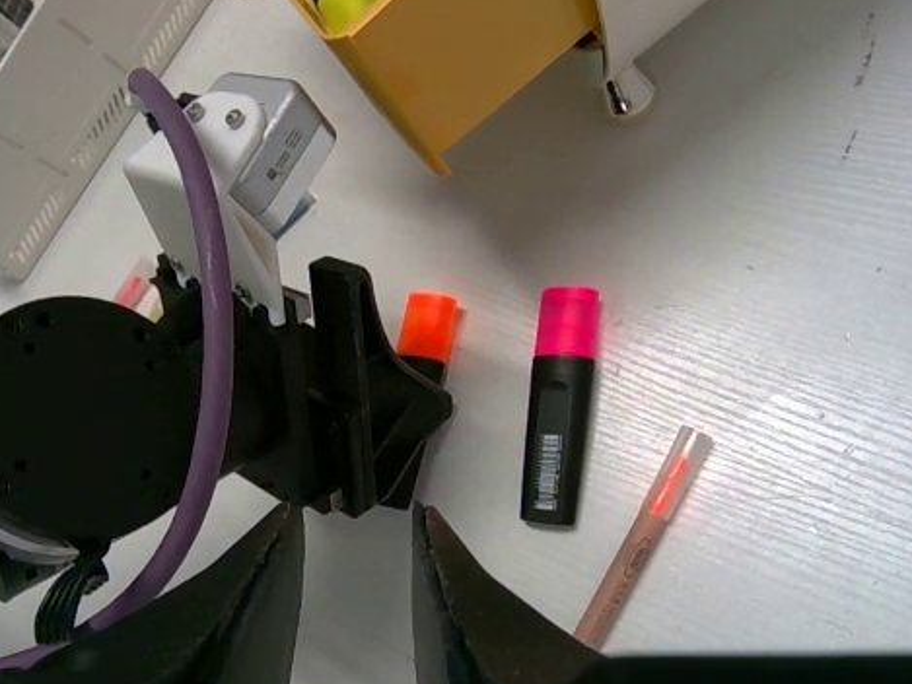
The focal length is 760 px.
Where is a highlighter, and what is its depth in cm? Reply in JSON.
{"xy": [568, 327], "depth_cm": 33.2}
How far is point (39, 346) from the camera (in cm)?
17.3
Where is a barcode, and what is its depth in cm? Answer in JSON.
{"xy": [551, 444], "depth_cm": 32.8}
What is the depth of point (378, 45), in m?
0.222
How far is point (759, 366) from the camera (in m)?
0.308
